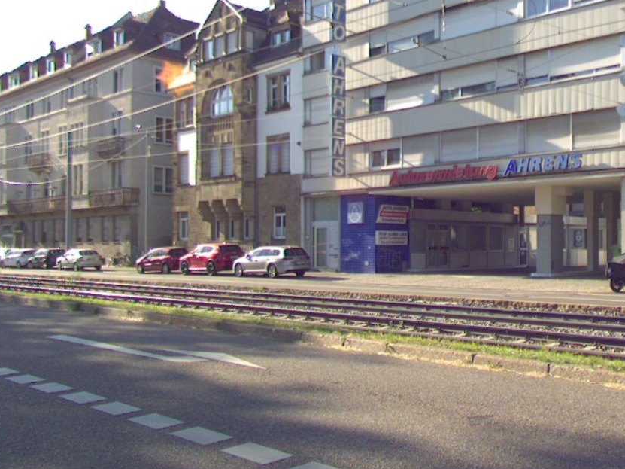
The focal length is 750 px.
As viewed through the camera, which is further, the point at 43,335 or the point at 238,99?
the point at 238,99

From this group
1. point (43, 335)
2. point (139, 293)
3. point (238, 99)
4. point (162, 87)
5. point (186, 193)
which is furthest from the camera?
point (162, 87)

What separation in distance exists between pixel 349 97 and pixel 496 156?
10239 millimetres

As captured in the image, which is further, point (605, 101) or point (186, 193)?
point (186, 193)

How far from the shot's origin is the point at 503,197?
3651 cm

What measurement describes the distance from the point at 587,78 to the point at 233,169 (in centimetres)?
2323

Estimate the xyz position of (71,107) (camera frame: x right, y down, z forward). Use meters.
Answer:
(-18.68, -9.83, 63.26)

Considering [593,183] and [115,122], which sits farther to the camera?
[115,122]

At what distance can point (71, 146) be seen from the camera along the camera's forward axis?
63111mm

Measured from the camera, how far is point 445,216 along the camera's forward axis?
40.5m

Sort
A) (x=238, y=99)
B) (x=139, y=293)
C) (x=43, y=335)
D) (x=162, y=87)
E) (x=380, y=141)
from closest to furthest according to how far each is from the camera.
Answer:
(x=43, y=335), (x=139, y=293), (x=380, y=141), (x=238, y=99), (x=162, y=87)

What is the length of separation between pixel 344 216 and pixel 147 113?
2502cm

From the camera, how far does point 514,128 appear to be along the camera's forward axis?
30891 millimetres

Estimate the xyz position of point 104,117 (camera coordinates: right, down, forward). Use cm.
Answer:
(-1573, -878, 6123)

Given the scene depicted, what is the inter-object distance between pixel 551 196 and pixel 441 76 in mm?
7549

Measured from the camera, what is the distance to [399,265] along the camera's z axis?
127 feet

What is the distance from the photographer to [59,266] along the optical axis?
55.8 metres

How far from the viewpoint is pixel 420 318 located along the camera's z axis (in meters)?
15.9

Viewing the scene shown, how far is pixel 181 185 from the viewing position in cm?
5251

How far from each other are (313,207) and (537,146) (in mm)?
15036

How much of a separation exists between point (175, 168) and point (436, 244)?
67.3 feet

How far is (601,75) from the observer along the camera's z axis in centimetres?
2764

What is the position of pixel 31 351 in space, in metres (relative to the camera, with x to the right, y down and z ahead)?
(-3.69, 1.50, 10.79)
